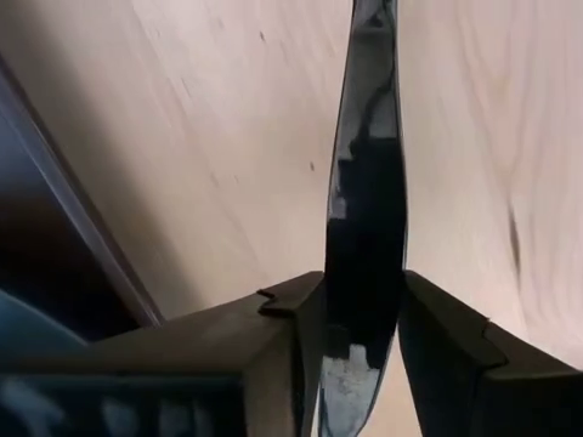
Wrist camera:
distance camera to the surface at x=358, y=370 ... 10.3 centimetres
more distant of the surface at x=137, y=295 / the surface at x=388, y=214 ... The surface at x=137, y=295
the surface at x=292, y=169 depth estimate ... 15.3 centimetres
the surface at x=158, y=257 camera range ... 17.6 centimetres
